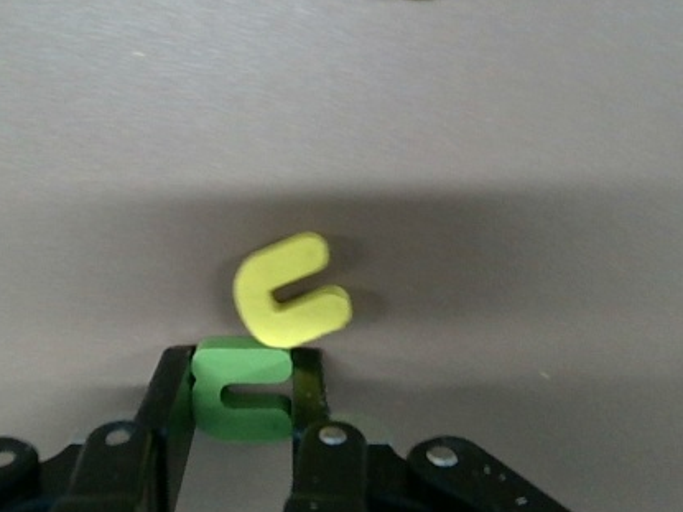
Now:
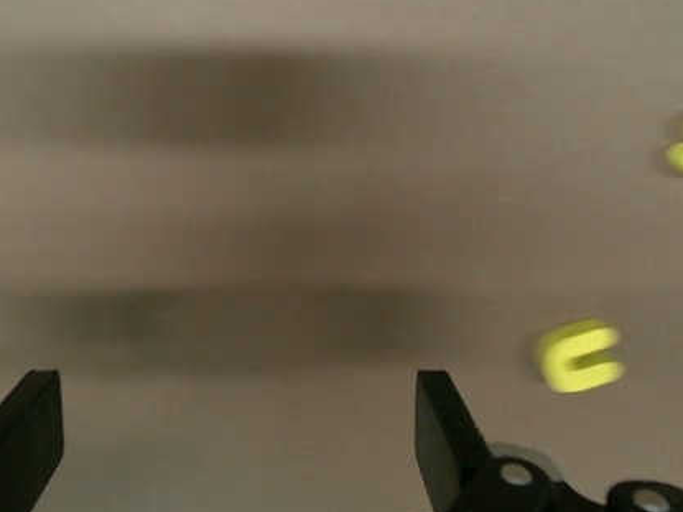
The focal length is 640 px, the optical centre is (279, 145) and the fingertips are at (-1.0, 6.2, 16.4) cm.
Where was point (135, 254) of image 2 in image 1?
out of view
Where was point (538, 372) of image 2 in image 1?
[236, 313]
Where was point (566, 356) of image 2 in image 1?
[263, 288]
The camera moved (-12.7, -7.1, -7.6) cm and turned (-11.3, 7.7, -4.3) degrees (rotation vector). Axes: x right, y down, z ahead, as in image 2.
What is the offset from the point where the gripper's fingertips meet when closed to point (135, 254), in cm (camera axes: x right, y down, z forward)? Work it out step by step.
Same point in image 1: out of view, so can't triangulate
Depth by eye ≈ 20.9 cm
Right of the camera = (x - centre x) · depth / focal length = (135 - 279) · 20.9 / 640 = -4.7 cm
Down from the camera = (y - centre y) · depth / focal length = (254 - 145) · 20.9 / 640 = 3.6 cm
Offset = (right, down, depth) - fingertips = (-4.7, 3.6, 20.9) - (-1.0, 6.2, 16.4) = (-3.7, -2.6, 4.5) cm
Between the fingers? no
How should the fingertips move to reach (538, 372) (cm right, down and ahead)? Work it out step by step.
Same point in image 1: (236, 313)
Lens distortion: small
Without the rotation = (236, 313) rotated by (11.3, -7.7, 4.3) degrees = (143, 178)
Disparity in x = 143 - 538 = -395 px
Pixels from centre = 143 - 279 = -136 px
Depth = (focal length · move right - pixels from centre · move ahead) / disparity = (640 · (-12.7) - (-136) · (-7.6)) / (-395) = (-8128 - 1033.6) / (-395) = -9161.6 / (-395) = 23.2 cm
Right of the camera = (x - centre x) · depth / focal length = (538 - 279) · 23.2 / 640 = 9.4 cm
Down from the camera = (y - centre y) · depth / focal length = (372 - 145) · 23.2 / 640 = 8.2 cm
Offset = (right, down, depth) - fingertips = (9.4, 8.2, 23.2) - (-1.0, 6.2, 16.4) = (10.4, 2.0, 6.8) cm
Between the fingers? no
